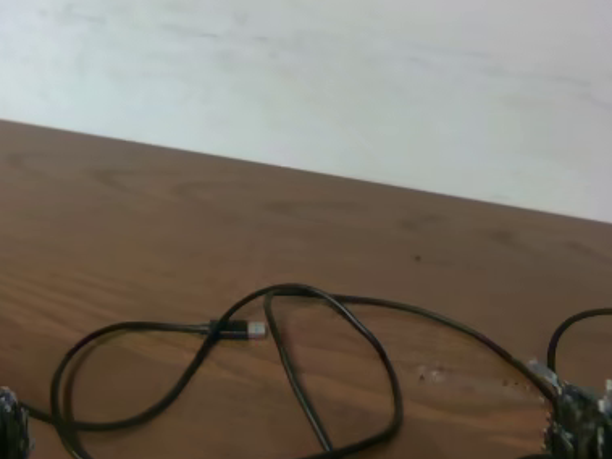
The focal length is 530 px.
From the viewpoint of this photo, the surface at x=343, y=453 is 28.2 cm away.
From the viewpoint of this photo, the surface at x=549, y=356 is 37.9 cm away.
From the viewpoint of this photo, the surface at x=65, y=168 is 56.2 cm away.
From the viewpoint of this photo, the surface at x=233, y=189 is 56.2 cm away.
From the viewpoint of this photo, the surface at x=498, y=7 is 51.7 cm away.
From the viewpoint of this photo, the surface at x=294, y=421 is 30.0 cm away.
